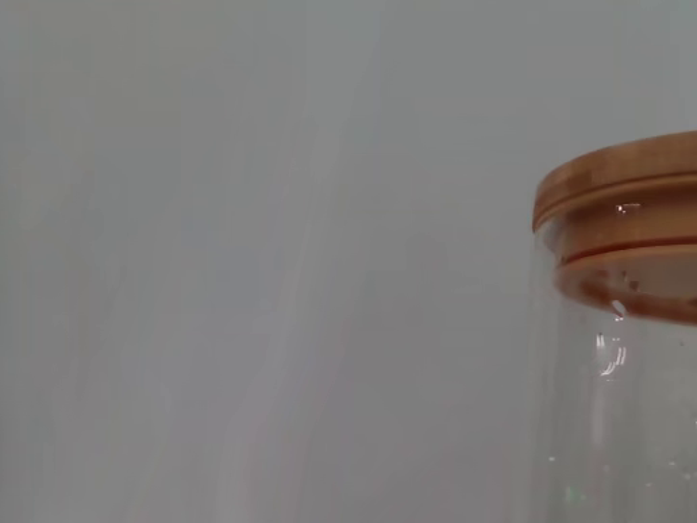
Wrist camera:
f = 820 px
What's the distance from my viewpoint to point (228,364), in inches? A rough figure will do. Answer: About 18 in from the camera.
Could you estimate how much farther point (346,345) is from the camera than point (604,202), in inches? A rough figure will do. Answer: It's 7 in farther away.
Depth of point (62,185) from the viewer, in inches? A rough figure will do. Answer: I'd say 19 in.
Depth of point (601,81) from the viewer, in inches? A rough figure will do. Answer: Roughly 17 in.
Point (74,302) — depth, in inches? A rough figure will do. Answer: 18 in from the camera.
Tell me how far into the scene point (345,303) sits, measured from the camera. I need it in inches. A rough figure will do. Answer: 17 in from the camera.
